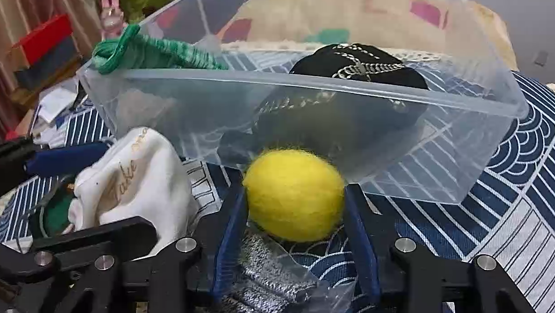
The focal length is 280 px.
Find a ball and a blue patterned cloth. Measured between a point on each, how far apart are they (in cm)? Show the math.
Ball: at (294, 189), depth ≈ 10.9 cm
Blue patterned cloth: at (522, 191), depth ≈ 11.7 cm
Offset in the image plane ≈ 13.2 cm
Depth offset = 11.7 − 10.9 = 0.8 cm
Straight-line distance = √(offset in the image plane² + depth offset²) = √(13.2² + 0.8²) = 13.2 cm
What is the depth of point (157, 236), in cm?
9.8
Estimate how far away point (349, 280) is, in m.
0.112
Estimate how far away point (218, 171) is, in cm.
17.1
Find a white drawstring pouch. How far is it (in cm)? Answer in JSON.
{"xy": [141, 176], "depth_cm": 10.7}
